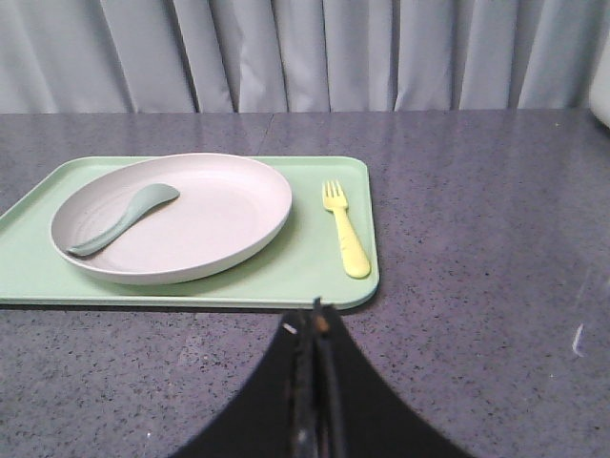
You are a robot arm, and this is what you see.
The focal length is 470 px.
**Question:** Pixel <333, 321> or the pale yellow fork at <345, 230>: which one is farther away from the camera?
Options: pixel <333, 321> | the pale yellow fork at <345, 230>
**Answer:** the pale yellow fork at <345, 230>

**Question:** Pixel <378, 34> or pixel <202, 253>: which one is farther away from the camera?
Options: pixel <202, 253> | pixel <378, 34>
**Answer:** pixel <378, 34>

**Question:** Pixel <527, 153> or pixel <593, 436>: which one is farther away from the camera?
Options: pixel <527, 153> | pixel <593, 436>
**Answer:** pixel <527, 153>

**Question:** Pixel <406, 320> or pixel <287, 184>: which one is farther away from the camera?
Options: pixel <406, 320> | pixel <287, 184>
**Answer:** pixel <287, 184>

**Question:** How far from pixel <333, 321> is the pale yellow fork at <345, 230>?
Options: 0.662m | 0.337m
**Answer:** 0.337m

